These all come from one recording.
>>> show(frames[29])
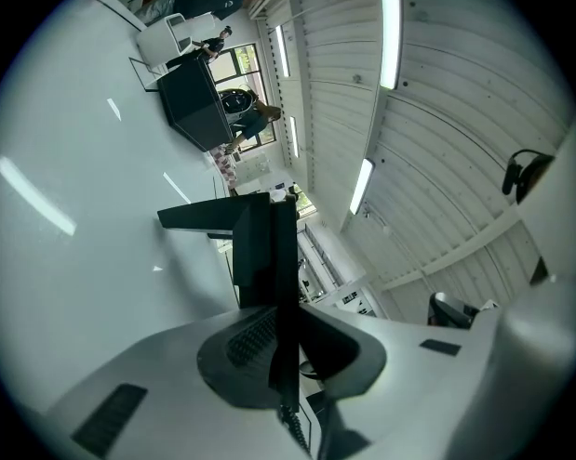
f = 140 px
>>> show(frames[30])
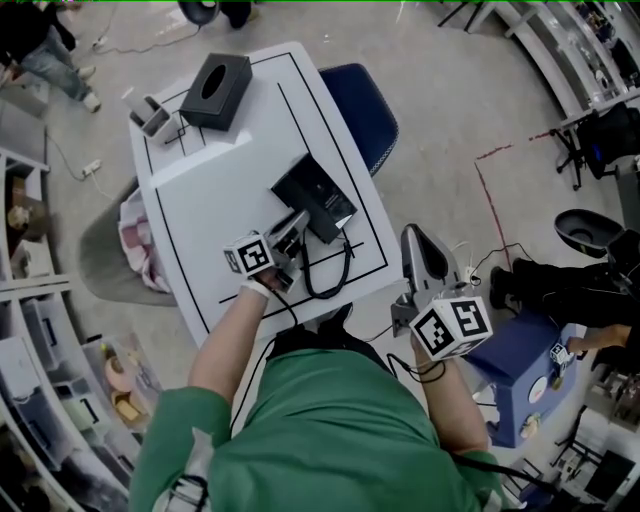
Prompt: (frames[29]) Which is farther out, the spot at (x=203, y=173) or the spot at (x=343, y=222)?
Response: The spot at (x=343, y=222).

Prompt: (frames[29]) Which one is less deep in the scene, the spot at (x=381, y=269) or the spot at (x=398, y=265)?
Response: The spot at (x=398, y=265).

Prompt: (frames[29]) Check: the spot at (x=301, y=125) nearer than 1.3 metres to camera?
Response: No.

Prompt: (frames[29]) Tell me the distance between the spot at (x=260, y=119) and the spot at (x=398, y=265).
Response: ~3.3 metres.

